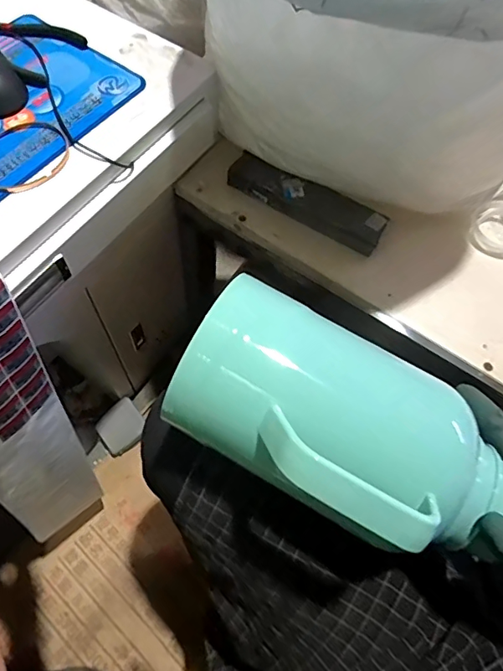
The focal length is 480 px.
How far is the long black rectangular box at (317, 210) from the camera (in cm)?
58.2
